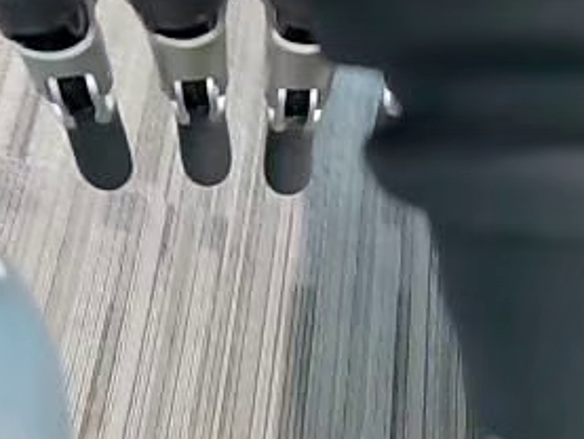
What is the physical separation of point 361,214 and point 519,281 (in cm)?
63.4

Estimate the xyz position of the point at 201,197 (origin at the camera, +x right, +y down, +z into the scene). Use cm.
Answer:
(-9.1, -2.2, 63.1)

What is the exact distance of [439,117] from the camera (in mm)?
66

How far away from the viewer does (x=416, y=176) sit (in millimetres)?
68

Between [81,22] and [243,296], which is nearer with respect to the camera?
[81,22]

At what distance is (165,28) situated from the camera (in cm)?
14.2

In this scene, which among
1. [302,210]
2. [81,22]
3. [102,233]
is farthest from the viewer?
[302,210]

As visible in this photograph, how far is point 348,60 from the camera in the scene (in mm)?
72

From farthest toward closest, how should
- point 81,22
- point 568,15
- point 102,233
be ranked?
point 102,233
point 81,22
point 568,15

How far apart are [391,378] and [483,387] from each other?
1.940 ft

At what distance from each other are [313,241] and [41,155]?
0.282 m

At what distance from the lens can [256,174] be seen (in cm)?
66.5

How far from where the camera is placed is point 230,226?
2.084 feet

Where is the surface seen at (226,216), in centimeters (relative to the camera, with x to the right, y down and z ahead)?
(-6.7, -0.3, 63.9)

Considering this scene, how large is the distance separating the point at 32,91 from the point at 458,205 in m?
0.608

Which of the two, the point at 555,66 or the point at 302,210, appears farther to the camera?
the point at 302,210

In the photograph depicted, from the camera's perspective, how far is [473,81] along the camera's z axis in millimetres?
63

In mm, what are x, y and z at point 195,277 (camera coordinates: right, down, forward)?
(-94, 56, 603)

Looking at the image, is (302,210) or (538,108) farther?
(302,210)

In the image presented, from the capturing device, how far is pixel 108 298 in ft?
1.851

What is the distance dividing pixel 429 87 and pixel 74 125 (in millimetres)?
112

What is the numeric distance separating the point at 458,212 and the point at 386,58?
0.057ft

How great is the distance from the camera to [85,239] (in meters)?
0.574
